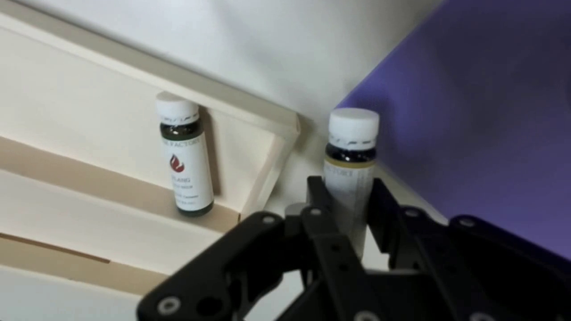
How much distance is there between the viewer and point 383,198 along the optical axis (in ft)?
0.472

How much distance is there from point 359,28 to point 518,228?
0.203 meters

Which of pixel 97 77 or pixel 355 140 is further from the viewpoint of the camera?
pixel 97 77

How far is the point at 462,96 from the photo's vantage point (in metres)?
0.195

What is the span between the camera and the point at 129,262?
0.865ft

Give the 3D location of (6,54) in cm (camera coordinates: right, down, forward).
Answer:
(-15.2, -5.9, 17.8)

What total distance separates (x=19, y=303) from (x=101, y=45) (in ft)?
0.902

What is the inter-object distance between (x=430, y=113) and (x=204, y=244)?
0.614 ft

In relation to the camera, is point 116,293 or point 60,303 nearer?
point 116,293

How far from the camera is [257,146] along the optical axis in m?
0.208

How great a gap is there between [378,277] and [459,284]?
2.1 centimetres

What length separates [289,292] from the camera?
29.5 centimetres

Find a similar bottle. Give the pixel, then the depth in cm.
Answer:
(190, 171), 19.0 cm

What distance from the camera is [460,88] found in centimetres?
19.3

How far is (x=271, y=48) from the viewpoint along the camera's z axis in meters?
0.180

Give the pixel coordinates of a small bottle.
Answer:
(353,171)

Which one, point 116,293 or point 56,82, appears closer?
point 56,82

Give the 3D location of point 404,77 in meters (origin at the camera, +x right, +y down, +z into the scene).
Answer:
(0.068, -0.049, 0.189)

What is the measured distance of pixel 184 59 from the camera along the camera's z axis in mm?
182
